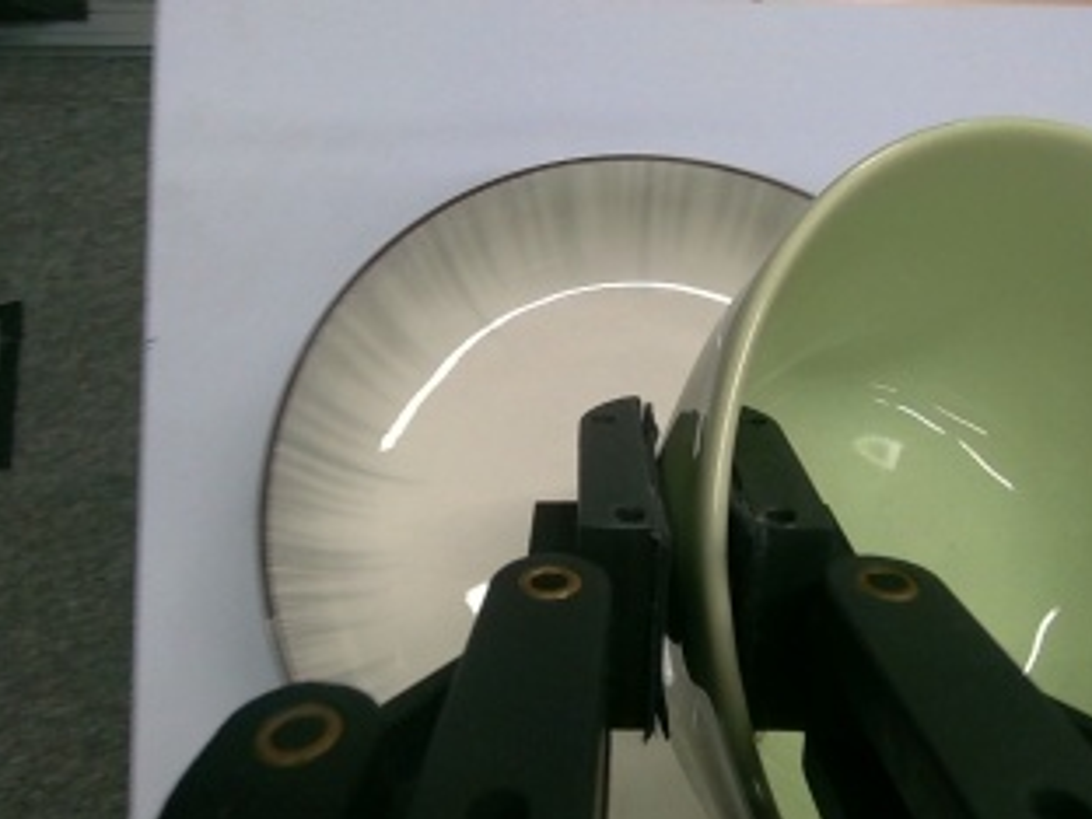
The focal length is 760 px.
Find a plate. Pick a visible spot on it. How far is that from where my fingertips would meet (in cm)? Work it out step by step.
Where the fingertips would meet: at (660, 470), depth ≈ 11.4 cm
Plate: at (537, 306), depth ≈ 20.0 cm
Forward = object depth - fingertip depth = 20.0 - 11.4 = 8.6 cm
Right of the fingertips ≈ -2.5 cm
Down from the fingertips ≈ -3.8 cm
Total distance = √(forward² + right² + down²) = √(8.6² + (-2.5)² + (-3.8)²) = 9.7 cm
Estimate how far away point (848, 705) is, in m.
0.066
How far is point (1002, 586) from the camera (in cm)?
15.5
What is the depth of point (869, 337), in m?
0.136
